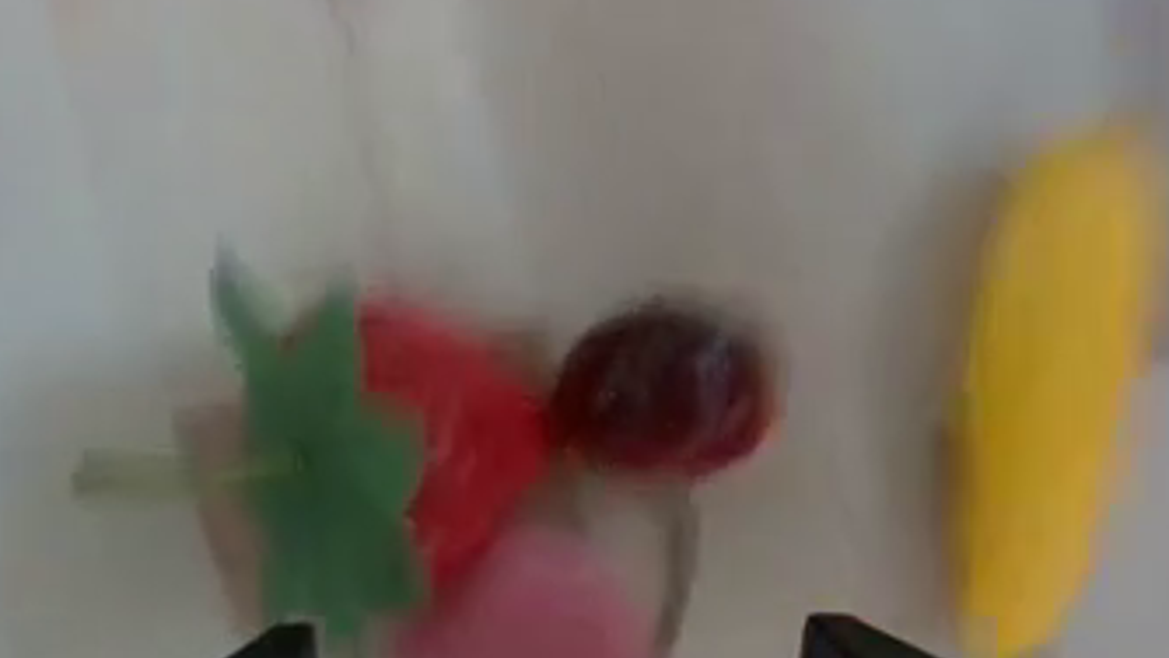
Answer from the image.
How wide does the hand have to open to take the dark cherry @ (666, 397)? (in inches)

approx. 0.9 in

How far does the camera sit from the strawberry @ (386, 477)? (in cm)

approx. 10.5 cm

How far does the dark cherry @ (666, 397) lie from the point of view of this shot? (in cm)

approx. 12.1 cm

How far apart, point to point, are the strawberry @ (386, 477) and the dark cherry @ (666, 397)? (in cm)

approx. 3.4 cm

